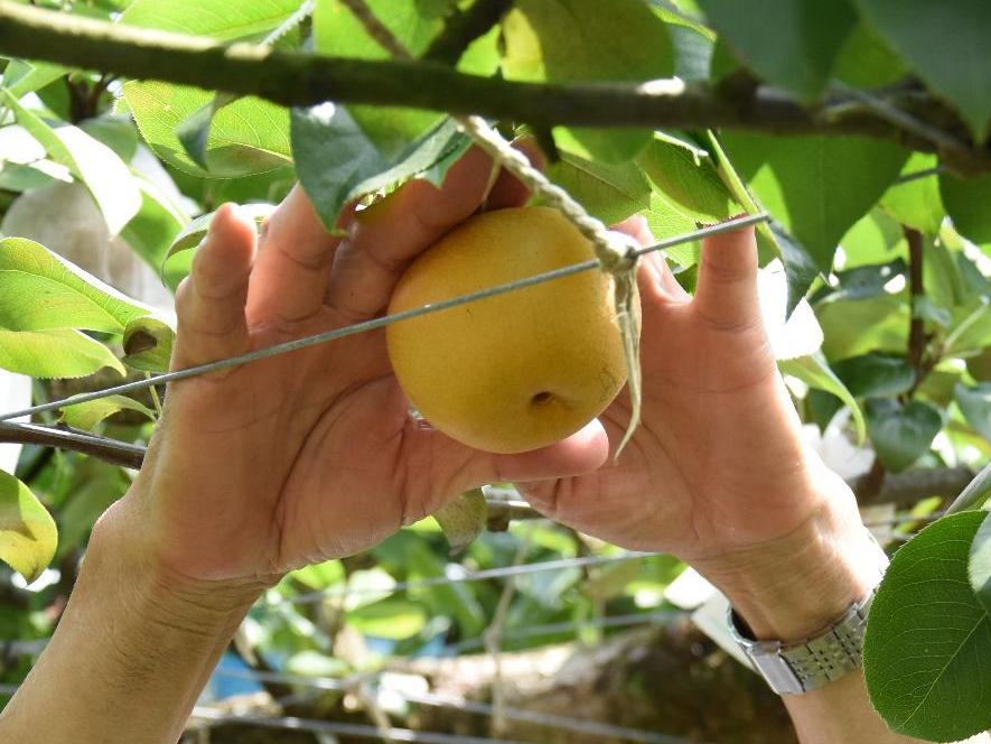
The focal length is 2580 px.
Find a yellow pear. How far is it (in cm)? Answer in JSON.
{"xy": [506, 334], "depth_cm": 90.7}
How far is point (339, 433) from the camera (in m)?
1.153
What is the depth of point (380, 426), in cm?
115.9
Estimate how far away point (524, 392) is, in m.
0.920
